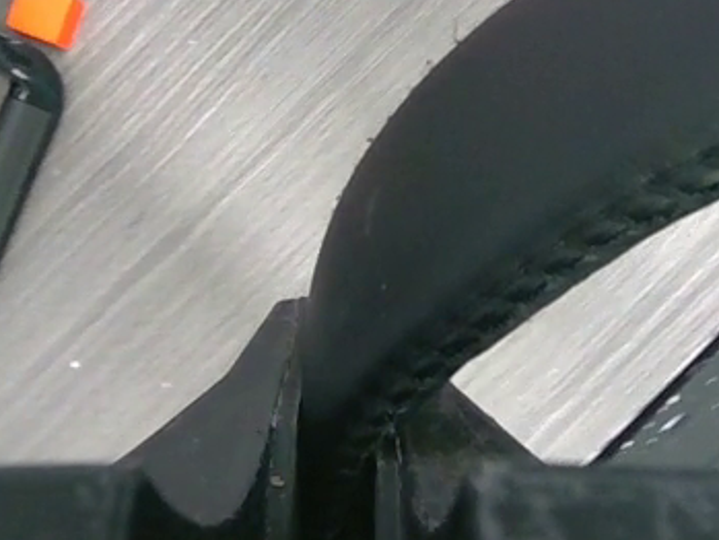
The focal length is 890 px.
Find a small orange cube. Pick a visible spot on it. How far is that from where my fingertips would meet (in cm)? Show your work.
Where the fingertips would meet: at (337, 316), depth: about 14.9 cm
Small orange cube: at (46, 13), depth: about 41.6 cm
Ahead = object depth - fingertip depth = 41.6 - 14.9 = 26.7 cm
Right of the fingertips: about -14.1 cm
Down from the fingertips: about -11.0 cm
Total distance = sqrt(ahead^2 + right^2 + down^2) = sqrt(26.7^2 + (-14.1)^2 + (-11.0)^2) = 32.1 cm
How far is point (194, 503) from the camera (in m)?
0.068
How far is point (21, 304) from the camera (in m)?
0.438
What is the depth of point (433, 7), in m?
0.453
